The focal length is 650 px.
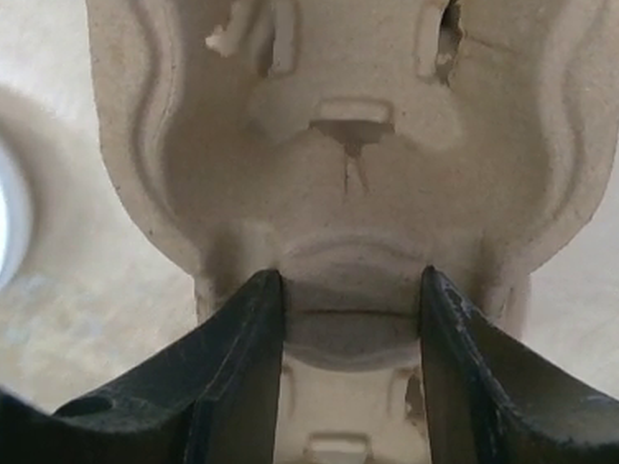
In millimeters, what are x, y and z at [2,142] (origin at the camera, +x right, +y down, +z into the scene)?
(-129, -38, 281)

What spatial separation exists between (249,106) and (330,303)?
0.174 ft

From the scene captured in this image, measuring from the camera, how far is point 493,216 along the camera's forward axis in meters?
0.146

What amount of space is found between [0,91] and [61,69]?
1.08 inches

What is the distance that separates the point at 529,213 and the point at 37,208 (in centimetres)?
22.7

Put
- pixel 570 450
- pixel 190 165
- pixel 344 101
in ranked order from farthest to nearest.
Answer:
pixel 344 101, pixel 190 165, pixel 570 450

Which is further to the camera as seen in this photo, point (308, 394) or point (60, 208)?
point (60, 208)

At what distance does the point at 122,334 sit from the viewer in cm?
31.4

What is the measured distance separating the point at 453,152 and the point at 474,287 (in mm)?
36

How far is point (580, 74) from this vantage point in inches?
4.83

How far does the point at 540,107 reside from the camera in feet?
0.419

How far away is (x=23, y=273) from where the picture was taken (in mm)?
303

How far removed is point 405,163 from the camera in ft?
0.531

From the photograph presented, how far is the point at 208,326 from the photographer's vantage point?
10.8 cm

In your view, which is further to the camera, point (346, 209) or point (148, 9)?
point (346, 209)

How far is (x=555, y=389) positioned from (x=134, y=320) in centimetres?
25.9

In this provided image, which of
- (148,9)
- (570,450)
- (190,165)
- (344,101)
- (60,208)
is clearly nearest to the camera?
(570,450)

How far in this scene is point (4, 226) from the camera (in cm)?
26.8

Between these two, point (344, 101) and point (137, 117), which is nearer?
point (137, 117)

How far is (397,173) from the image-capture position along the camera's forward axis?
15.9cm

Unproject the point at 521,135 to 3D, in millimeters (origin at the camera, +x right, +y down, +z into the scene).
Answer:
(46, -21, 138)

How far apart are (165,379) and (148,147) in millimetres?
59

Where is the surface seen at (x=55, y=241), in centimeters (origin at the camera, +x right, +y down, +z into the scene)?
(-11.3, 0.4, 29.7)
